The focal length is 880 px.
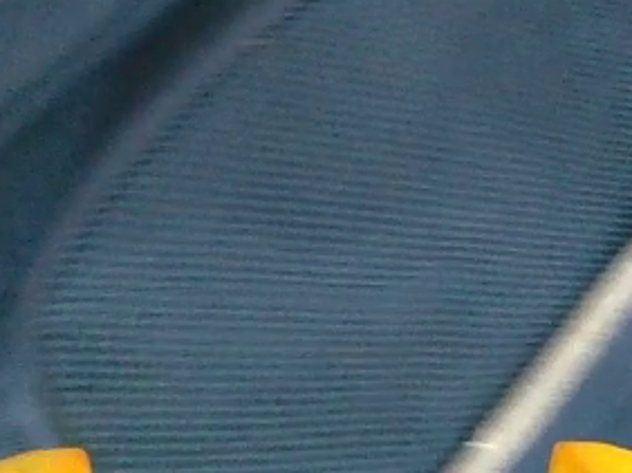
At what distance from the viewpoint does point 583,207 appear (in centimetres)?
20.7

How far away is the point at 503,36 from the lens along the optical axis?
0.197 metres

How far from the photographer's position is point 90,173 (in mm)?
152

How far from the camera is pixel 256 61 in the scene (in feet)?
0.542

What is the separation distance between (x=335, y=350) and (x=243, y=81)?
5.6 centimetres

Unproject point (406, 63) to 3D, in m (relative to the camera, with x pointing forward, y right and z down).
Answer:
(0.183, 0.019, -0.036)

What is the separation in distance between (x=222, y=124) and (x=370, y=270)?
43 mm

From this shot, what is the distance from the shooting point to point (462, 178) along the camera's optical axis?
190mm

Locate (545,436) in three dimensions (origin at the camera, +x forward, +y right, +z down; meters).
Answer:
(0.200, 0.051, 0.044)

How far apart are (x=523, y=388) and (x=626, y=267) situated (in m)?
0.040

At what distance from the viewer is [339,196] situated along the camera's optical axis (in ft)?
0.572

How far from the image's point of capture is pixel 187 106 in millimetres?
159

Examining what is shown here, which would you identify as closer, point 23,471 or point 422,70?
point 23,471

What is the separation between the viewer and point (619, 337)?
209 millimetres

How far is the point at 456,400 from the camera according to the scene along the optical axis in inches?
7.51

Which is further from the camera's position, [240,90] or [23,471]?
[240,90]

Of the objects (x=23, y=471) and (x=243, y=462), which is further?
(x=243, y=462)

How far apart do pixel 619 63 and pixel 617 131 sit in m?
0.018

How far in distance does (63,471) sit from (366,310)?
0.328 feet

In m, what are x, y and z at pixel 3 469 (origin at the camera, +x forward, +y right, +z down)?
(0.086, -0.030, 0.022)

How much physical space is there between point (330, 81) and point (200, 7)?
0.031m
